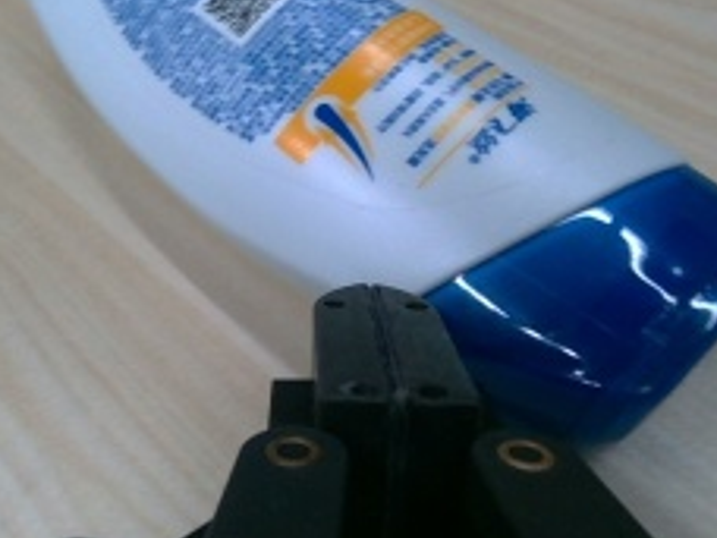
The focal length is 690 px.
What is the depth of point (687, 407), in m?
0.12
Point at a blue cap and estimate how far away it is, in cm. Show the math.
Location: (592, 313)
Endpoints: (580, 213), (677, 382)
Apparent size = √((677 − 580)² + (382 − 213)²) = 195 px
Real size ≈ 2.9 cm
Depth = focal length × real size ÷ apparent size = 690 × 2.9 ÷ 195 = 10.3 cm
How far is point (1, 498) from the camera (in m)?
0.13
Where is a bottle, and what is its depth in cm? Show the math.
Location: (397, 155)
Endpoints: (283, 269), (451, 14)
Apparent size = √((451 − 283)² + (269 − 14)²) = 305 px
Real size ≈ 5.5 cm
Depth = focal length × real size ÷ apparent size = 690 × 5.5 ÷ 305 = 12.4 cm
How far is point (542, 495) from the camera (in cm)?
6.3
